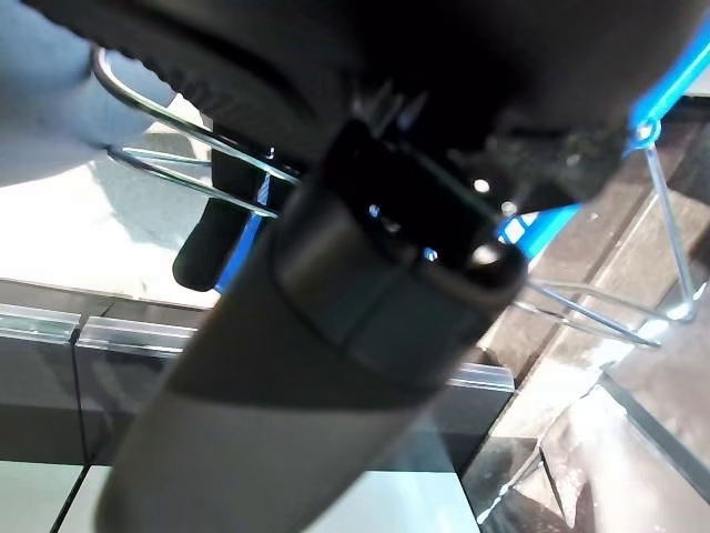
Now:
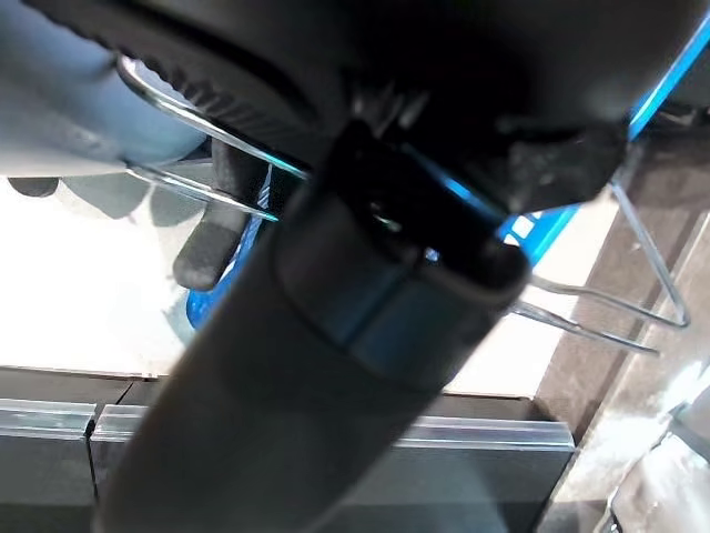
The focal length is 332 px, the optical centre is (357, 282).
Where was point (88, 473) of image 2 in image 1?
[72, 378]
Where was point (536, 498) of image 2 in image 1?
[477, 431]
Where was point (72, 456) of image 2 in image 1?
[57, 360]
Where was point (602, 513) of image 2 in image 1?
[532, 451]
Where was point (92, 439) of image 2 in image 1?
[77, 345]
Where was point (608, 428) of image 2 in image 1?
[545, 374]
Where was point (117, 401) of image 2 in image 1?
[100, 314]
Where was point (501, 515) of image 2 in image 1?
[445, 444]
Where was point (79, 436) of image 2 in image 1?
[63, 342]
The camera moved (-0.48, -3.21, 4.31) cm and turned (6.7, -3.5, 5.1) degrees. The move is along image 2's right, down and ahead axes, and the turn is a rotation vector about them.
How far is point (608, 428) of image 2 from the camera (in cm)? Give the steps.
Same point in image 1: (545, 374)
Lens distortion: small
Without the rotation = (545, 374) rotated by (-6.7, 3.5, -5.1) degrees = (591, 402)
Parallax in y = 402 - 428 = -26 px
Pixels from centre = 402 - 282 = 120 px
Depth = (focal length × move down - pixels from centre × move ahead) / parallax = (332 × (-3.21) - 120 × 4.31) / (-26) = (-1065.72 - 517.2) / (-26) = -1582.92 / (-26) = 60.9 cm
